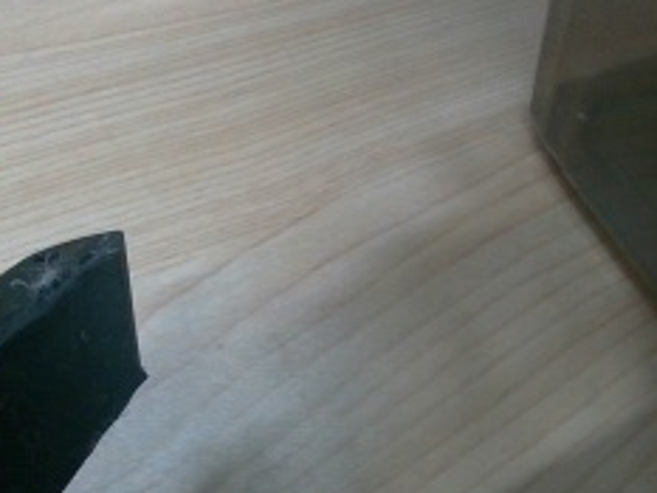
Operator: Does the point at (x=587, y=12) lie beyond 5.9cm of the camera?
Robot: Yes
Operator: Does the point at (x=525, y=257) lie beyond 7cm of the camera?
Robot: Yes
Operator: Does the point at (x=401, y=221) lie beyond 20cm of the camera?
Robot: No
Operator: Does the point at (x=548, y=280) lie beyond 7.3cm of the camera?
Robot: Yes
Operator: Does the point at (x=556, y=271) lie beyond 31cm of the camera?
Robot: No
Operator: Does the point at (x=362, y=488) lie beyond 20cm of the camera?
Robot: No
